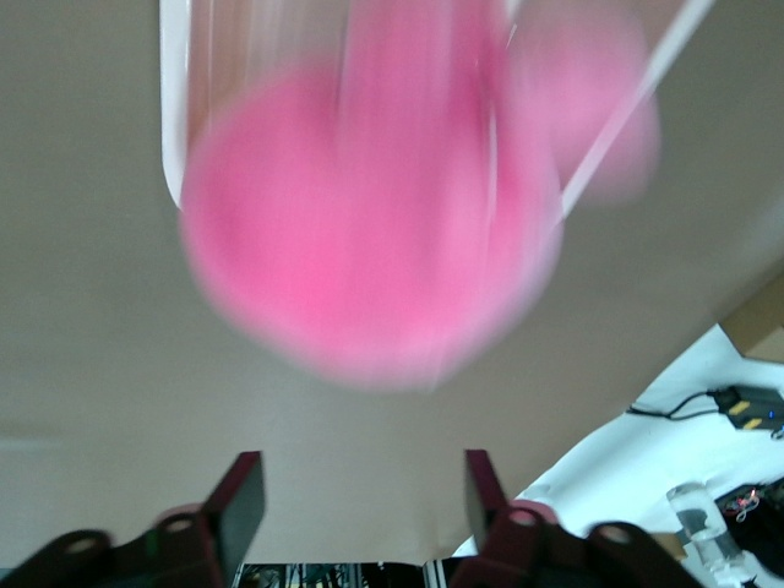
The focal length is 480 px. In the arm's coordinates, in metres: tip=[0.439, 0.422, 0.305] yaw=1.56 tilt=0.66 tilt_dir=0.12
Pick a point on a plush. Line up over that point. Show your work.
Plush: at (371, 214)
Where the gripper would land: (343, 205)
Gap right in the picture: about 0.016 m
Gap up in the picture: about -0.007 m
Picture right, in the arm's axes = (cos(yaw), sin(yaw)) = (cos(1.56), sin(1.56)) = (0.011, 1.000)
Picture up, in the arm's axes = (-sin(yaw), cos(yaw)) = (-1.000, 0.011)
Move = gap right * picture right + gap up * picture up = 0.016 * (0.011, 1.000) + (-0.007) * (-1.000, 0.011) = (0.007, 0.016) m
New position = tip + move = (0.439, 0.422) + (0.007, 0.016) = (0.446, 0.438) m
Distance to move = sqrt(0.007^2 + 0.016^2) = 0.017 m
Lined up before moving (within 0.02 m)? 0.017 < 0.02, so yes
